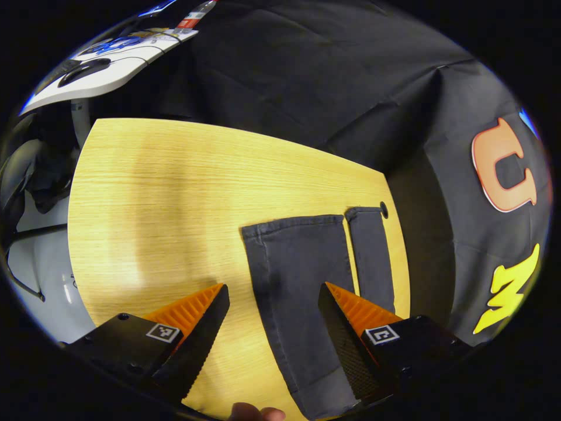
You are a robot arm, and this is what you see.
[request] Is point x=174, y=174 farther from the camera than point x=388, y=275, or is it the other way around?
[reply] point x=388, y=275
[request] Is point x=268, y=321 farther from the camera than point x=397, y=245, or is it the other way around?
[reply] point x=397, y=245
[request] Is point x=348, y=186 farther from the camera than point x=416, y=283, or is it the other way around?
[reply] point x=416, y=283
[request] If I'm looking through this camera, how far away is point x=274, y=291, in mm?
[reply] 190 mm
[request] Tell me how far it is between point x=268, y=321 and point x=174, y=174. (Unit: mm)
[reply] 203 mm
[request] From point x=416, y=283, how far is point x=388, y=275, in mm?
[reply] 254 mm
